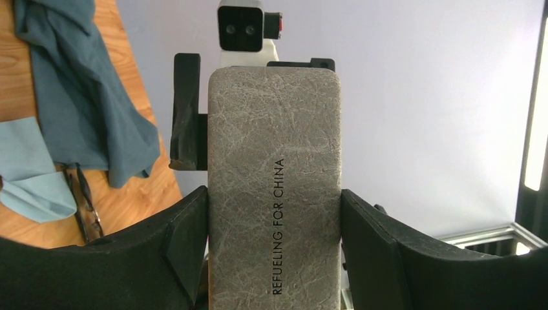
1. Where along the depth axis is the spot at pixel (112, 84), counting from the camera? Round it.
0.42 m.
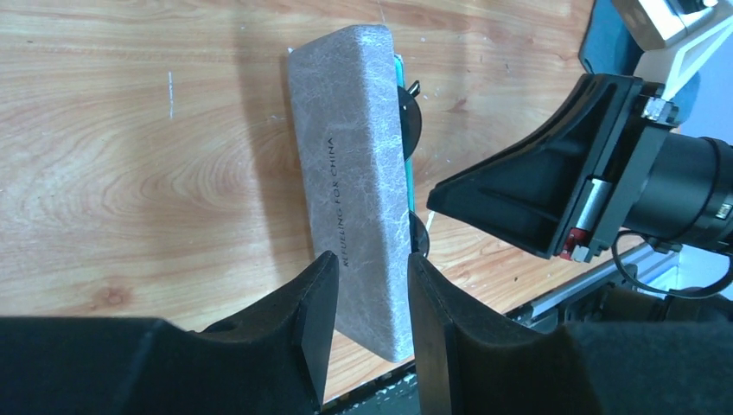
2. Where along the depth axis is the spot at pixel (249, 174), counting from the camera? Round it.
0.21 m.
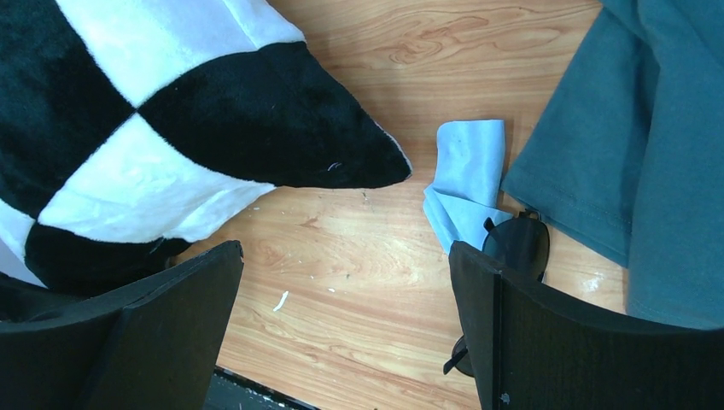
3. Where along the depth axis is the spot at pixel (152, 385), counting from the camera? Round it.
0.09 m.
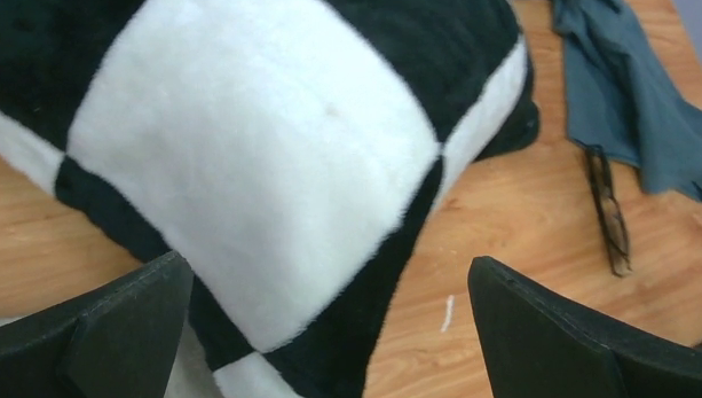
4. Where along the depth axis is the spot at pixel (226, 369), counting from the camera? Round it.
0.27 m.
